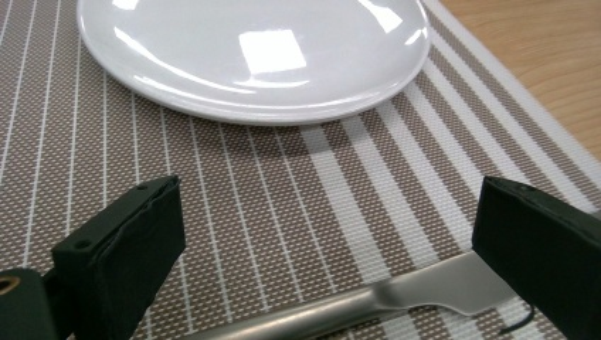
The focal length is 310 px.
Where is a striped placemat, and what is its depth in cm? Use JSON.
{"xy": [330, 206], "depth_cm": 13.3}
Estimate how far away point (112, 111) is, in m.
0.15
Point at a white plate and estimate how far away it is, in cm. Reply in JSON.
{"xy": [244, 61], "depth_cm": 17.2}
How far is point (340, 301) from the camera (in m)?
0.11
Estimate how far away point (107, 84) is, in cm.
15.7
